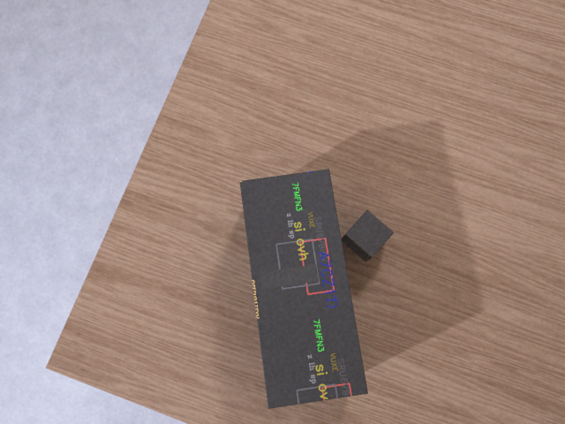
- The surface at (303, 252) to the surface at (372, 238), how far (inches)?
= 3.4
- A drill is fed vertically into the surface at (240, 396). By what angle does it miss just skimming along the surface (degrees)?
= 90
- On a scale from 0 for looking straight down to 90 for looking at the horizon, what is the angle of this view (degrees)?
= 12
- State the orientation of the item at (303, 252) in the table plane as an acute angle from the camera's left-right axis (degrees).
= 82
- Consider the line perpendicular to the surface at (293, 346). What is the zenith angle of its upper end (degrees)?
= 0
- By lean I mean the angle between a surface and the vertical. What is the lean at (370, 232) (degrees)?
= 90
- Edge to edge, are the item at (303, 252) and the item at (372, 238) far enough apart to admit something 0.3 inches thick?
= yes
